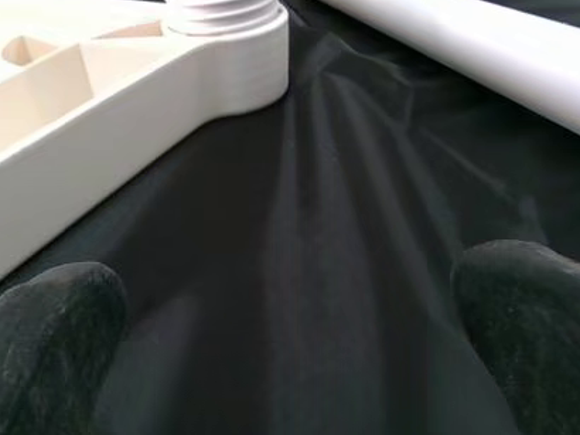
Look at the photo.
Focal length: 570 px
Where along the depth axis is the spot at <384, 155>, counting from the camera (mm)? 258 millimeters.
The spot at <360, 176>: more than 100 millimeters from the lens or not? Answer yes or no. Yes.
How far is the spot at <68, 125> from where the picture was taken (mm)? 197 millimeters.
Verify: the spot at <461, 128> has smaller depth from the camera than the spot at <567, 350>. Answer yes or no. No.
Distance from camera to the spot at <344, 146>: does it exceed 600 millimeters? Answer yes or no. No.
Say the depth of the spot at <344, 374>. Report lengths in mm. 166 millimeters.
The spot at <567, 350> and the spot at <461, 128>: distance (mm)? 216 millimeters.
